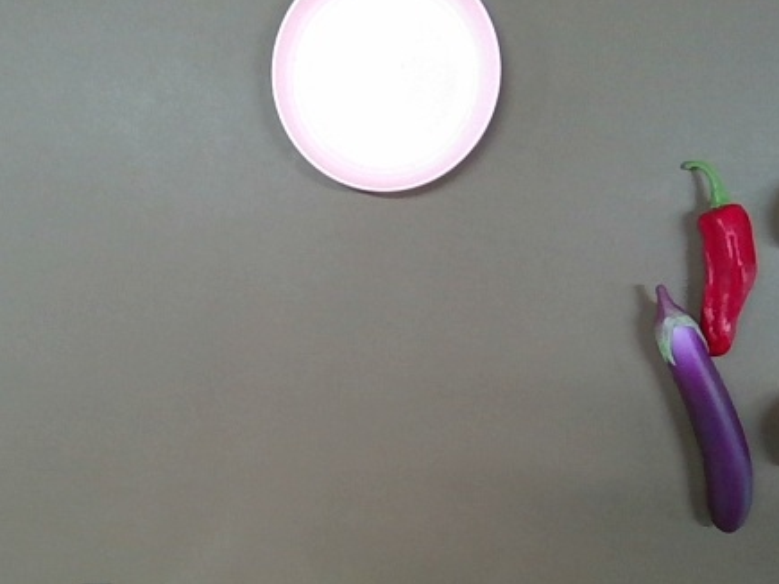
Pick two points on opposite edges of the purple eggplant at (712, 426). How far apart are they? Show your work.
True span ≈ 22.5 cm
Edges: (675, 303), (742, 524)
Span in the image = √((742 − 675)² + (524 − 303)²) = 231 px
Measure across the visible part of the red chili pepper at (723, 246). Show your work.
True span ≈ 15.0 cm
Edges: (715, 171), (734, 338)
Span in the image = √((734 − 715)² + (338 − 171)²) = 168 px
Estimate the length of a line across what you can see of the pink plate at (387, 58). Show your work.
True span ≈ 19.7 cm
Edges: (273, 70), (500, 70)
Span in the image = 500 − 273 = 227 px
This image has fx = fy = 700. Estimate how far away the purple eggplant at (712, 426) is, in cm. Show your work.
Distance from the camera = focal length × true span / span in the image = 700 × 22.5 / 231 = 68.2 cm
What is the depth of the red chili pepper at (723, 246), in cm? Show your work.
Distance from the camera = focal length × true span / span in the image = 700 × 15.0 / 168 = 62.5 cm
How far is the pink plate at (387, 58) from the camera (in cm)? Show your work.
Distance from the camera = focal length × true span / span in the image = 700 × 19.7 / 227 = 60.7 cm
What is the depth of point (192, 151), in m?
0.64
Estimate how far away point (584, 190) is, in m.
0.63
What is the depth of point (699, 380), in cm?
62.5
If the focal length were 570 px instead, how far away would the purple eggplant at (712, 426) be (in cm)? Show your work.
Distance from the camera = focal length × true span / span in the image = 570 × 22.5 / 231 = 55.5 cm
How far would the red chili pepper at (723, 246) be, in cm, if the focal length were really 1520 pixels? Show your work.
Distance from the camera = focal length × true span / span in the image = 1520 × 15.0 / 168 = 135.7 cm
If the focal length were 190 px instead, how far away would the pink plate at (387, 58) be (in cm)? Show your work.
Distance from the camera = focal length × true span / span in the image = 190 × 19.7 / 227 = 16.5 cm
